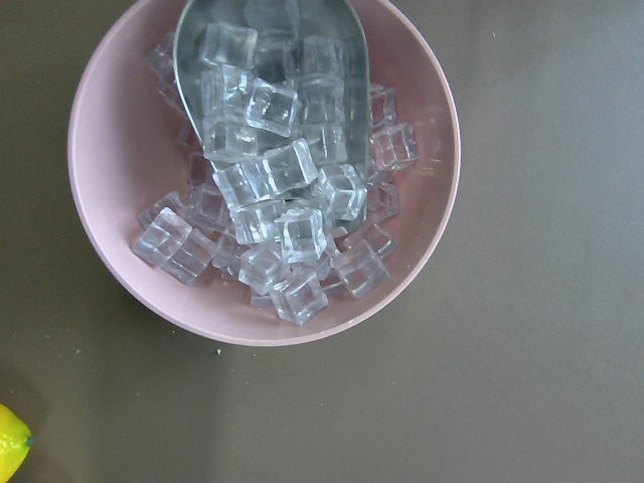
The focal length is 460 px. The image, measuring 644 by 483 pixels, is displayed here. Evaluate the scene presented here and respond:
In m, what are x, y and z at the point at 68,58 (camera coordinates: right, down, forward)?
(-0.178, -0.127, 0.325)

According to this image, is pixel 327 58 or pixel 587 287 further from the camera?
pixel 587 287

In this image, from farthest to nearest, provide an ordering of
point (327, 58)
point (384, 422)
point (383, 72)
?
point (384, 422), point (383, 72), point (327, 58)

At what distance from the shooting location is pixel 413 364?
34.3 centimetres

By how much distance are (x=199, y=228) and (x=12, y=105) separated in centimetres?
17.5

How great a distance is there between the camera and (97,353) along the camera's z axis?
330 millimetres

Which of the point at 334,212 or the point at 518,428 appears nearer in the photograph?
the point at 334,212

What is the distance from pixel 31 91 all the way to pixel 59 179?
0.07 metres

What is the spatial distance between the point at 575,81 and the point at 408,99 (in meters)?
0.15

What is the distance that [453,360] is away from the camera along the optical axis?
0.34 m

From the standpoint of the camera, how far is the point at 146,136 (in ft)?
0.89

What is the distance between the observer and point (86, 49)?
326 millimetres

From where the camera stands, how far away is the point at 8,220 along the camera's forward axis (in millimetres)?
326

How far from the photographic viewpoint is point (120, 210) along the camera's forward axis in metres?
0.25

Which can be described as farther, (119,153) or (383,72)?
(383,72)

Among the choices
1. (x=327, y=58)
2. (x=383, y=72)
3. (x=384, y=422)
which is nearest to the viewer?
(x=327, y=58)

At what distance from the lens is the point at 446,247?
0.34 meters

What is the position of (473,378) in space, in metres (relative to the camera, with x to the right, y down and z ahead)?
(0.112, 0.103, 0.345)

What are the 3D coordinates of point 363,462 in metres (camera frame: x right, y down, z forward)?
(0.031, 0.164, 0.342)

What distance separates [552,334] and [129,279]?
298mm

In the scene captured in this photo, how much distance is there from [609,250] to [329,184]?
0.778 ft

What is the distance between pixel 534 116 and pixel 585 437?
9.65 inches

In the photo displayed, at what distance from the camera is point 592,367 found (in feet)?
1.15
